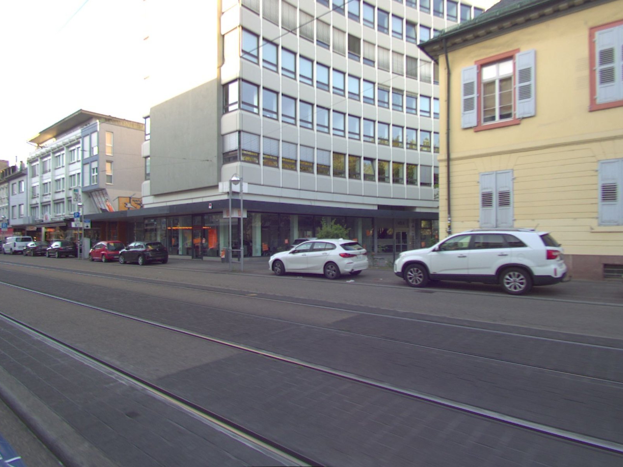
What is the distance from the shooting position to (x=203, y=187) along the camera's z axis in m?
25.8

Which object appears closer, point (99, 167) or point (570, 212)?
point (570, 212)

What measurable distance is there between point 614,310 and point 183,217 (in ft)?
84.5

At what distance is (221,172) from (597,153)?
19.2 m

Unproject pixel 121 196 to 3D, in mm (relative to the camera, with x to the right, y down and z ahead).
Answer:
(-19096, -3645, 38039)

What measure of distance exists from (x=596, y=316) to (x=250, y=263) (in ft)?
57.9

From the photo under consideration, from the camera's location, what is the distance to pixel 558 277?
10.1m

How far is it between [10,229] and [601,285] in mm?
62931

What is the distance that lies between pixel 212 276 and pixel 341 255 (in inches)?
222

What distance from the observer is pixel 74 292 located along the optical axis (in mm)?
10003

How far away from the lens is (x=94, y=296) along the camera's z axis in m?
9.19

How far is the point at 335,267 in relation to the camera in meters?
14.3

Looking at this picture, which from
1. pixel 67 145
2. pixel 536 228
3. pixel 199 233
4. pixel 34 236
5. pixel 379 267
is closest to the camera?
pixel 536 228

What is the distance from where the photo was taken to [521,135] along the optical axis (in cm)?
1413

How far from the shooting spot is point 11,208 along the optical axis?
5503 cm

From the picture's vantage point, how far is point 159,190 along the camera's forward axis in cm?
2926

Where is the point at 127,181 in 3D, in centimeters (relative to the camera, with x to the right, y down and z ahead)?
(-1876, -520, 3851)

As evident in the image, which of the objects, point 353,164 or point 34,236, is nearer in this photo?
point 353,164

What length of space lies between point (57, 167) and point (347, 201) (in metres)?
35.9

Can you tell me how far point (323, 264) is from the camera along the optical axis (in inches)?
574

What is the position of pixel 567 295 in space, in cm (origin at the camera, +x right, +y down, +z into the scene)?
(650, 153, 1029)

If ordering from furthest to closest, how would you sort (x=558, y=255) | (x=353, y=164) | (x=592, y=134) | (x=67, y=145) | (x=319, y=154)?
(x=67, y=145), (x=353, y=164), (x=319, y=154), (x=592, y=134), (x=558, y=255)

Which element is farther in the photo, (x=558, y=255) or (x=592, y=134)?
(x=592, y=134)
